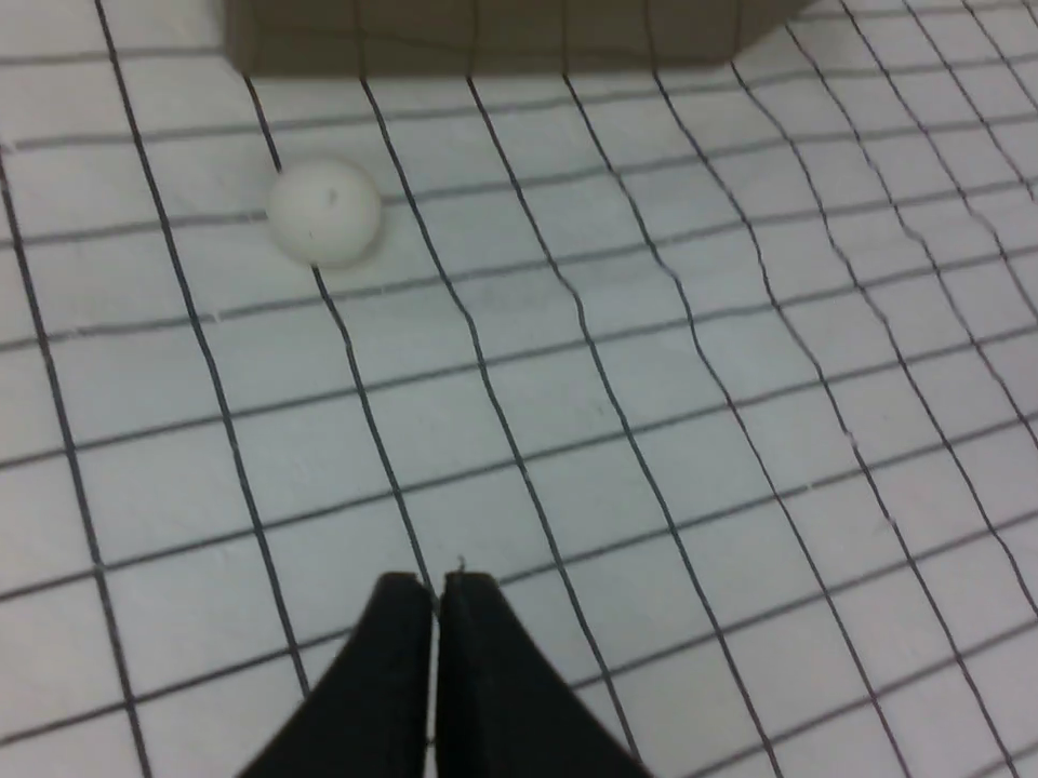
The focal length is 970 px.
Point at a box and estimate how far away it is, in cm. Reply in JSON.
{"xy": [290, 36], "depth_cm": 36.1}
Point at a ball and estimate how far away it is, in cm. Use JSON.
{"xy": [323, 196], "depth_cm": 33.1}
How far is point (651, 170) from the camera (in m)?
0.438
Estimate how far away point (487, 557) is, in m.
0.331
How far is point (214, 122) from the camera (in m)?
0.377
